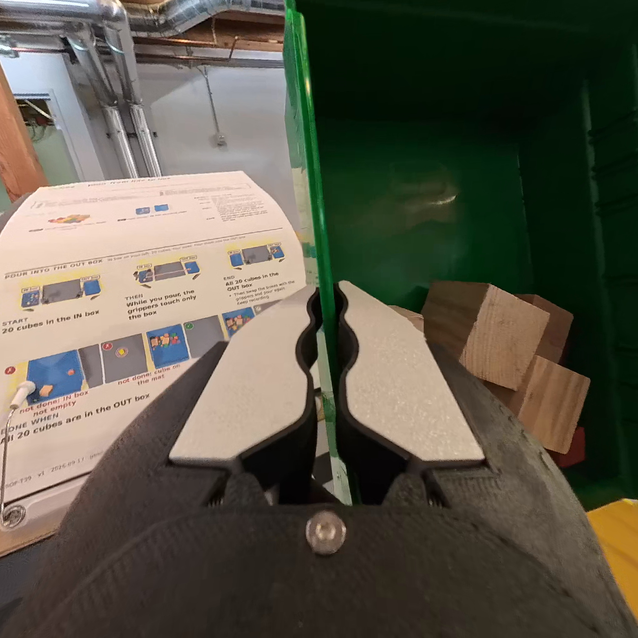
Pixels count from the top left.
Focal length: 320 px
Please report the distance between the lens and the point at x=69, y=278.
about 29.7 centimetres
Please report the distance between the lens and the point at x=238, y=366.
about 8.6 centimetres
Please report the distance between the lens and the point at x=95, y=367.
about 26.3 centimetres
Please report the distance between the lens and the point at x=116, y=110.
about 339.4 centimetres
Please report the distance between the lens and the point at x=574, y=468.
about 21.3 centimetres
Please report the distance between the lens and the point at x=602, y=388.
about 20.6 centimetres
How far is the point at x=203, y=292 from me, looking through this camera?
about 31.3 centimetres
